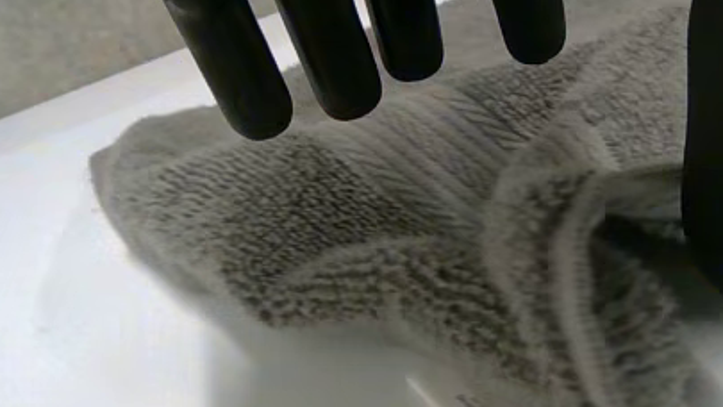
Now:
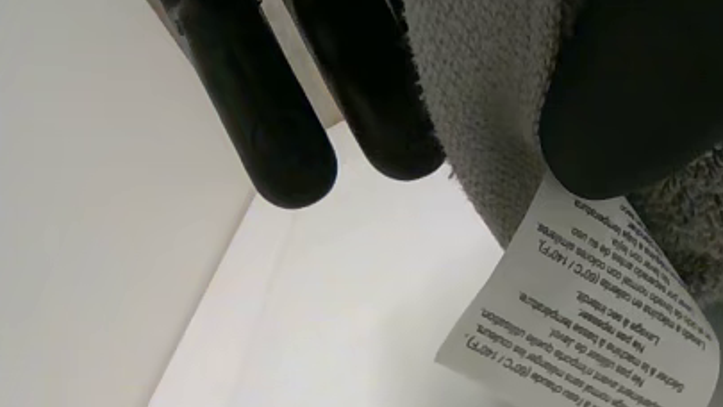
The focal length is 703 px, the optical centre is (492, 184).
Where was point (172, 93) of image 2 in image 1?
out of view
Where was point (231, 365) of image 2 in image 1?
out of view
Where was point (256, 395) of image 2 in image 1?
out of view
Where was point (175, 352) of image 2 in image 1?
out of view
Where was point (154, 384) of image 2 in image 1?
out of view
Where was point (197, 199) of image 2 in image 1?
out of view
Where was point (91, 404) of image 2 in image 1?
out of view
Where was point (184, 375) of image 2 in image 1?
out of view
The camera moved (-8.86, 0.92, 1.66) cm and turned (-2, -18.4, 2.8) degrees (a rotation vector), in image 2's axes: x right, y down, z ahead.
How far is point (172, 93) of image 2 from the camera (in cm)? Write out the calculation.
Match in image 1: out of view, so can't triangulate
Estimated depth ≈ 57.1 cm
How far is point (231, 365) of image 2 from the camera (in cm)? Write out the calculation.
Match in image 1: out of view, so can't triangulate
Estimated depth ≈ 34.8 cm
